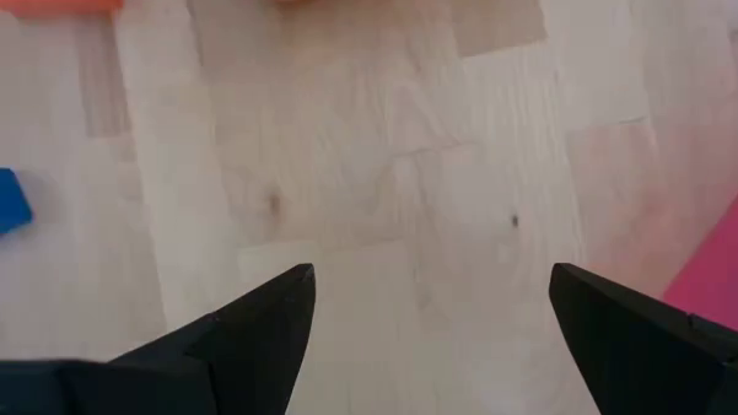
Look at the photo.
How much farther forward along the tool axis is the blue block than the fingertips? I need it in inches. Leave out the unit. 4.2
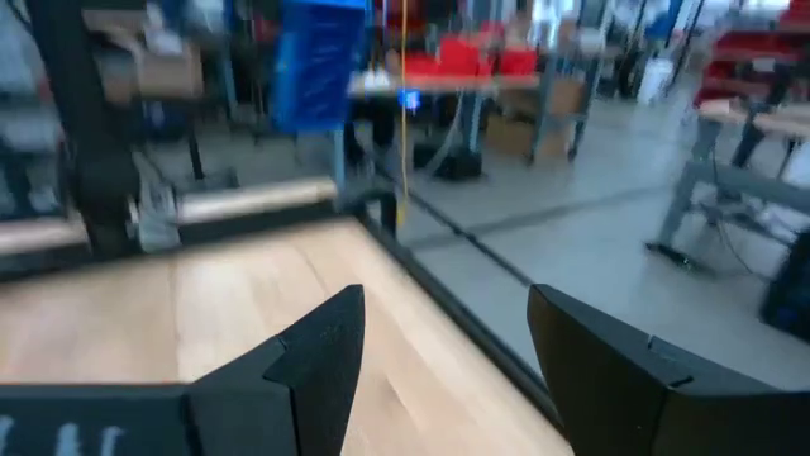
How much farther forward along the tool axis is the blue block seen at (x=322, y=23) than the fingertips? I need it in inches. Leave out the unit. 4.4
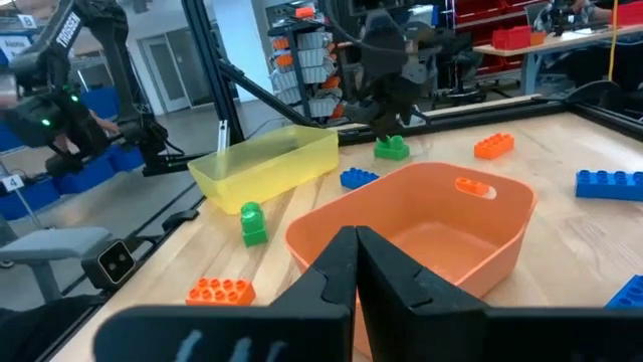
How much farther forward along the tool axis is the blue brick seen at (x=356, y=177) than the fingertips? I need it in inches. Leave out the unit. 15.5
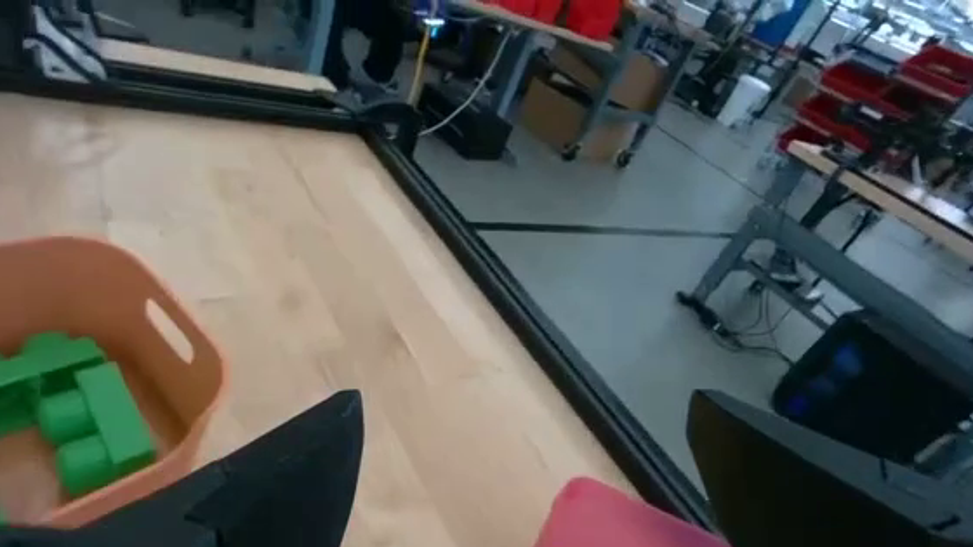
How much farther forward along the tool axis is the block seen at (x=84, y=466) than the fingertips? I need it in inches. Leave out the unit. 4.8
